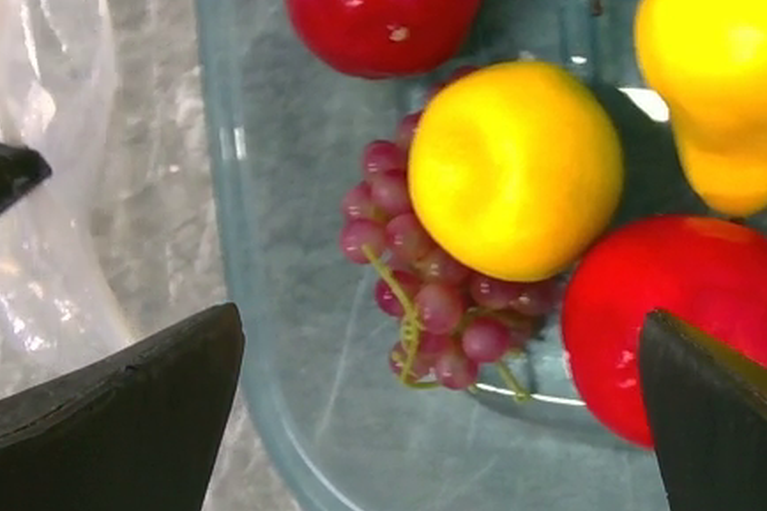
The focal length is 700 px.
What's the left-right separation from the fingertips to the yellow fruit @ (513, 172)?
22 millimetres right.
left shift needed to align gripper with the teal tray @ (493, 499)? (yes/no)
No.
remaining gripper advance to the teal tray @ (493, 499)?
28 millimetres.
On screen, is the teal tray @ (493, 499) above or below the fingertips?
Below.
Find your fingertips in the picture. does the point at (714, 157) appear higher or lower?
Higher.
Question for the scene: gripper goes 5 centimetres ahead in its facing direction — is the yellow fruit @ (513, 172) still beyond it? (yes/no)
Yes.
